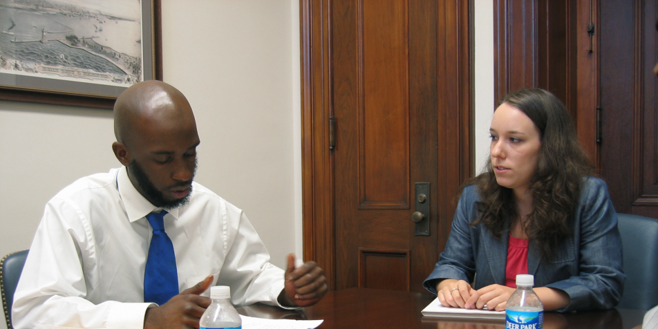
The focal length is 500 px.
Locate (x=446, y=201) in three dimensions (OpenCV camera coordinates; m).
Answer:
(0.60, 0.19, 2.56)

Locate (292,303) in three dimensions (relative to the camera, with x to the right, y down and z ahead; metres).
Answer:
(-0.11, 0.40, 1.44)

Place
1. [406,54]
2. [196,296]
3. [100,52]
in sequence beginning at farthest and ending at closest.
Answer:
[406,54]
[100,52]
[196,296]

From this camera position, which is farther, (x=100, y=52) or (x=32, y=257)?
(x=100, y=52)

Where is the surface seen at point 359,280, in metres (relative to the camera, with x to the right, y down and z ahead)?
(0.17, 0.65, 2.82)

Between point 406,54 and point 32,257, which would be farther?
point 406,54

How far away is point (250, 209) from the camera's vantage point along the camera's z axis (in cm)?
282

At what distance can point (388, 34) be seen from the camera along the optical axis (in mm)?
2736

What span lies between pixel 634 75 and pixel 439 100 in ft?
2.85

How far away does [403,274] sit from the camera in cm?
266

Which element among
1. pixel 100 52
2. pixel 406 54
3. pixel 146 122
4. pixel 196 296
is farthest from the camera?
pixel 406 54

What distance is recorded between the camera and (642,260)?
1.66m

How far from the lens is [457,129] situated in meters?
2.50

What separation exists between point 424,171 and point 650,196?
101cm

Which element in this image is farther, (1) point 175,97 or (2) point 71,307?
(1) point 175,97

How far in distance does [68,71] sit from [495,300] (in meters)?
1.85

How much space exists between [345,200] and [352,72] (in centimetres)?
73

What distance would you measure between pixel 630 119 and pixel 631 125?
25 mm

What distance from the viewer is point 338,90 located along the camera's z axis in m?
2.91

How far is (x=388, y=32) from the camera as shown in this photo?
108 inches

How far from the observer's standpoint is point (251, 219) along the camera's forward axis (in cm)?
282

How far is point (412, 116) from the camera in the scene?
266cm

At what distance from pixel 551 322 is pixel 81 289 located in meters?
1.20
